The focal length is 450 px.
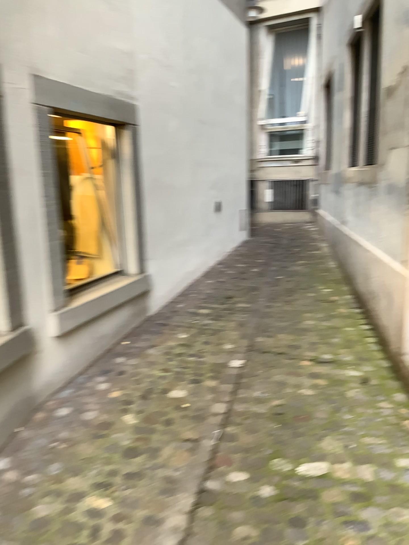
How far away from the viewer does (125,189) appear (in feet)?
11.9

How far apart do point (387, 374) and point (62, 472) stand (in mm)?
1933

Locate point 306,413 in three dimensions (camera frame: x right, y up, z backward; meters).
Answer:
(0.55, -0.78, -2.44)

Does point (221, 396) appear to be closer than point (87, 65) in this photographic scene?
Yes

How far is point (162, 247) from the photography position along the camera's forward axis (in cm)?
424

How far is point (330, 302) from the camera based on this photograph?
4.06 meters

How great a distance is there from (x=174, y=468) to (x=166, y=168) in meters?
2.89

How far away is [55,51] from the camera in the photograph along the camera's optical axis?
2.63 metres

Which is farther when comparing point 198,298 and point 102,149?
point 198,298

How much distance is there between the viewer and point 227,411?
8.16 feet

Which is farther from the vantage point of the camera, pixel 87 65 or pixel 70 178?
pixel 70 178

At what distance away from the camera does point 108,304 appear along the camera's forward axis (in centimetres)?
332

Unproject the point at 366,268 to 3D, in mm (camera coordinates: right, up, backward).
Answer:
(1161, -12, -3246)

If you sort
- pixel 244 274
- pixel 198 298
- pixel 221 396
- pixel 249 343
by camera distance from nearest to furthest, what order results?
pixel 221 396 → pixel 249 343 → pixel 198 298 → pixel 244 274

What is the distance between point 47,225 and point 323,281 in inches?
117

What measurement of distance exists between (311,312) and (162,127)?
83.2 inches

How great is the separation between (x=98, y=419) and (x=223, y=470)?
759mm

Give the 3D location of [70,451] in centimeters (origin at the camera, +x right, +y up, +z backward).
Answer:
(-64, -88, -218)

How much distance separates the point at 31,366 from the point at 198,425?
0.99 metres

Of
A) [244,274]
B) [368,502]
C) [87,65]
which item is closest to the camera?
[368,502]

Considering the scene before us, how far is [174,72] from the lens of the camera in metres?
4.29

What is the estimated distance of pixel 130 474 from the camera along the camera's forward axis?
203 centimetres

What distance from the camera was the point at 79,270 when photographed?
3600 mm
